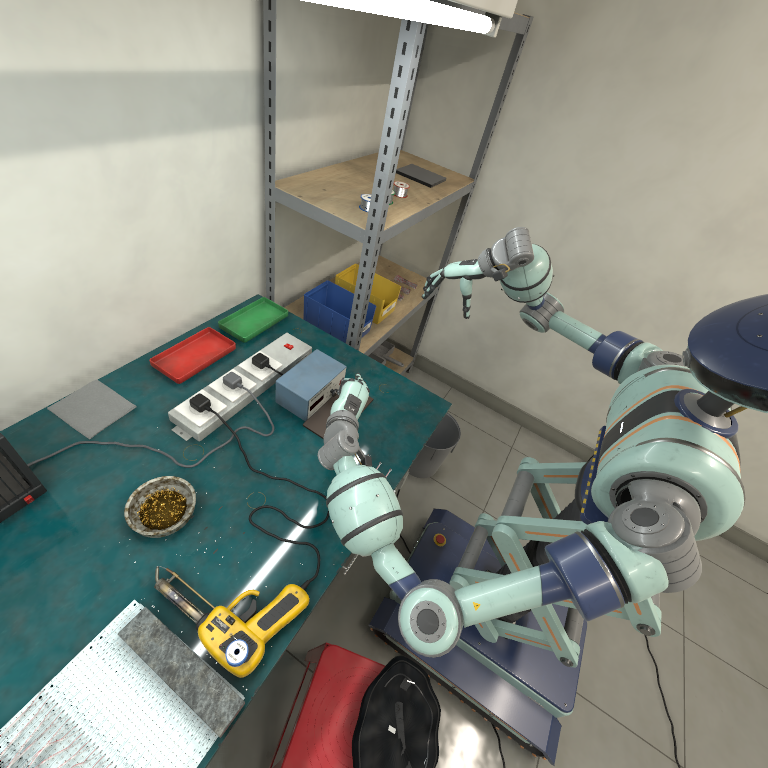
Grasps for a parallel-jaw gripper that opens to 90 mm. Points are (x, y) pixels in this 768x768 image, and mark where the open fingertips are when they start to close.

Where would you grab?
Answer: [[171, 702], [186, 635]]

